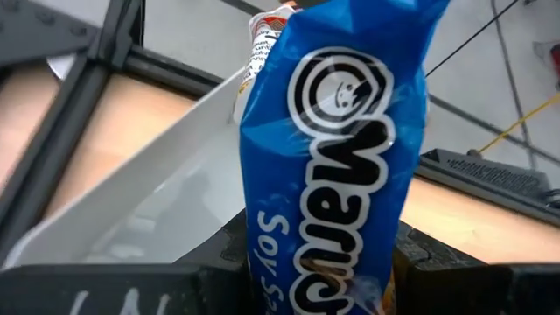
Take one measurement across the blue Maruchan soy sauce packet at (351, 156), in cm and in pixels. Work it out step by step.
Physical size: about 3.4 cm
Edges: (240, 136), (414, 168)
Apparent size = sqrt((414 - 240)^2 + (168 - 136)^2) = 177 px
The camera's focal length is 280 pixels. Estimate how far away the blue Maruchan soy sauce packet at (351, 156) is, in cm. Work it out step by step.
Depth = focal length * physical size / apparent size = 280 * 3.4 / 177 = 5.4 cm
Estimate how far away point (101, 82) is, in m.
0.202
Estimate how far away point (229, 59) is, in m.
1.316
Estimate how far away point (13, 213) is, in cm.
15.7
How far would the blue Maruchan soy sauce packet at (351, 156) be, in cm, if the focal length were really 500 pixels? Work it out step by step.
Depth = focal length * physical size / apparent size = 500 * 3.4 / 177 = 9.6 cm
